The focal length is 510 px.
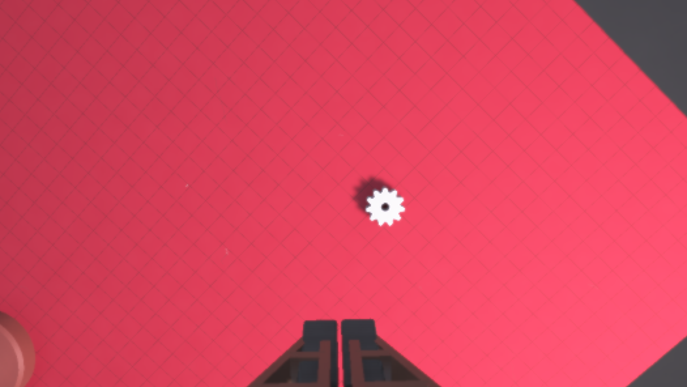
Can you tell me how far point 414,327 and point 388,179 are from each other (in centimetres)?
13.4

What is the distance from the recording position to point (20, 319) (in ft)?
1.50

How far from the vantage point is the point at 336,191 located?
43.7cm

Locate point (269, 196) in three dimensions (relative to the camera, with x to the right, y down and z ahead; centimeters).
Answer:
(-6.4, 0.3, 43.8)

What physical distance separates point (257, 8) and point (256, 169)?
133 millimetres

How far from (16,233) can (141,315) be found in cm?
13.5

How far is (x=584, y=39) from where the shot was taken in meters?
0.42

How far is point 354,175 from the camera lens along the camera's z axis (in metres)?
0.43

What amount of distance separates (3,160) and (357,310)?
1.117 ft

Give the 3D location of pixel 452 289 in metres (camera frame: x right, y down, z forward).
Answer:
(0.095, 0.084, 0.449)

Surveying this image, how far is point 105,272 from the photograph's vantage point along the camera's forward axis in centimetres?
45.0

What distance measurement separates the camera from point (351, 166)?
17.09 inches

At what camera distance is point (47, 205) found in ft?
1.45

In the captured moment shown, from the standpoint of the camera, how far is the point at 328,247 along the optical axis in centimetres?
44.5
